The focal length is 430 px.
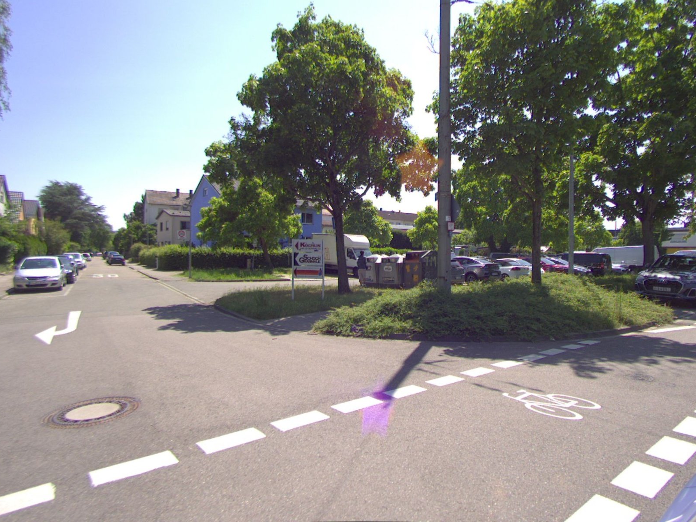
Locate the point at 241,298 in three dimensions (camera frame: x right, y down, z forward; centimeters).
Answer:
(-347, 117, 1426)

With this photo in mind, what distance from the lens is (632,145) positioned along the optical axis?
64.5 ft

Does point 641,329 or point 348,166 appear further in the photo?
point 348,166

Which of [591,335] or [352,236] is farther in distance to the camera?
[352,236]

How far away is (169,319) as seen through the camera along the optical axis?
10.7 metres

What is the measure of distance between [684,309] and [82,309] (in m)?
17.4

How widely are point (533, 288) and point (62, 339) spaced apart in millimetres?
10608

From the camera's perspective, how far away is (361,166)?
61.7 ft

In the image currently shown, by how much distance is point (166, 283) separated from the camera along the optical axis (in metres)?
23.0

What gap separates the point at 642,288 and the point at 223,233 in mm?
23800

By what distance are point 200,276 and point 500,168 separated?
20292mm

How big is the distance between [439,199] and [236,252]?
30.0m

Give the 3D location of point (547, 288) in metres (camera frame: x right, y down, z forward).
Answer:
(5.37, 0.70, 11.40)

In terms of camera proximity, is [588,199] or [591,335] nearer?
[591,335]

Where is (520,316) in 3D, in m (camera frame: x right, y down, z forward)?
(3.49, 1.07, 8.63)

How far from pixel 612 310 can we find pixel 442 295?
4605 millimetres

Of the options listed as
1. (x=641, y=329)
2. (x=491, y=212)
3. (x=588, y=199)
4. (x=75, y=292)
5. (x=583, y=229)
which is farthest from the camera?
(x=583, y=229)

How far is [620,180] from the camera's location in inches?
673

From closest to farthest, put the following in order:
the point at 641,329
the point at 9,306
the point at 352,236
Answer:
the point at 641,329
the point at 9,306
the point at 352,236

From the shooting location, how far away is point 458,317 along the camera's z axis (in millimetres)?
8328

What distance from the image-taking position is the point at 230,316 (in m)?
11.3

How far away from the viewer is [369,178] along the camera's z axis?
1815cm

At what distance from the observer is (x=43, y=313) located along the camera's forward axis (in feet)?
39.0
